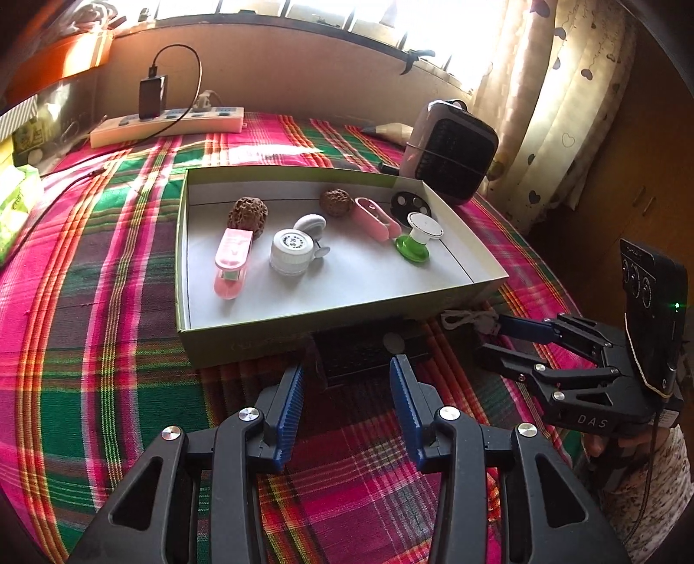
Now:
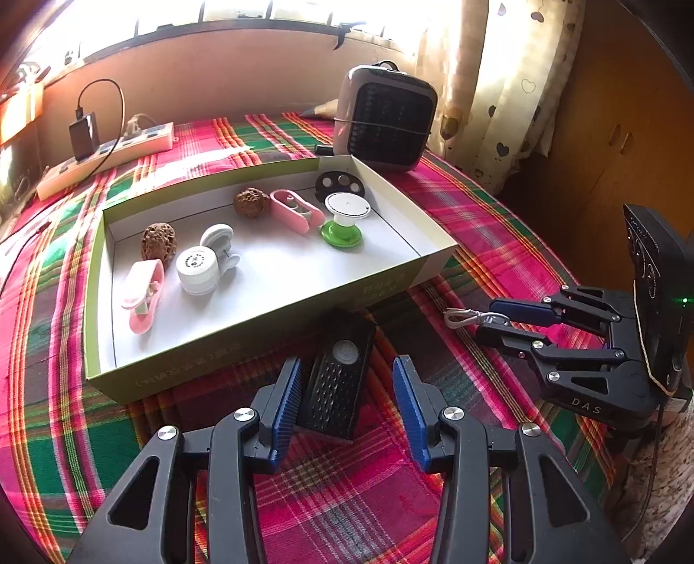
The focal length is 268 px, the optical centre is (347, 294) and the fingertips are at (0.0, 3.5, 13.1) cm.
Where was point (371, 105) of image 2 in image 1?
[442, 138]
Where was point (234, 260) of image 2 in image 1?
[324, 251]
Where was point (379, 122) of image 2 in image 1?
[447, 156]
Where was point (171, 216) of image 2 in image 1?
[258, 195]
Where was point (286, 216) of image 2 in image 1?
[368, 222]
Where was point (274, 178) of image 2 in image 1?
[356, 186]
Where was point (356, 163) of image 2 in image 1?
[425, 189]
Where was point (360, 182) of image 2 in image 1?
[428, 207]
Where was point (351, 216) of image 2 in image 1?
[429, 235]
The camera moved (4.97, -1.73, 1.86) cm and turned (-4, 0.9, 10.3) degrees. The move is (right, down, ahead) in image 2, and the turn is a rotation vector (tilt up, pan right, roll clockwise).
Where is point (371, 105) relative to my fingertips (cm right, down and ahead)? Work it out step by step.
Match in image 1: (442, 138)
Lens distortion: too large to triangulate
Depth: about 24.0 cm
Right of the camera: about 2.6 cm
Down from the camera: about -20.9 cm
Offset = (right, down, depth) - fingertips = (2.6, -20.9, 24.0) - (0.0, 3.5, 13.1) = (2.6, -24.4, 10.9) cm
Between the fingers? no
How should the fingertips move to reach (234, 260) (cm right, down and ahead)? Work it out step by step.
Match in image 1: (324, 251)
Lens distortion: too large to triangulate
Depth: about 16.7 cm
Right of the camera: about -7.6 cm
Down from the camera: about -2.3 cm
Offset = (right, down, depth) - fingertips = (-7.6, -2.3, 16.7) - (0.0, 3.5, 13.1) = (-7.6, -5.8, 3.6) cm
Between the fingers? no
